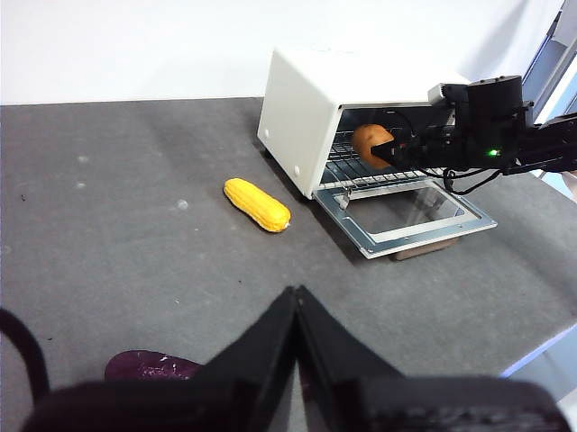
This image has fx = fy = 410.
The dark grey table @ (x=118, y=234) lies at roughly 553 millimetres from the camera.
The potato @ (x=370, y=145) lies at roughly 695 millimetres from the camera.
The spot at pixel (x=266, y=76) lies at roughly 971 millimetres from the camera.
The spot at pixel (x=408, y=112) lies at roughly 823 millimetres from the camera.
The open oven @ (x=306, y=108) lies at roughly 628 millimetres from the camera.
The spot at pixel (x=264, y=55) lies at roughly 931 millimetres from the camera.
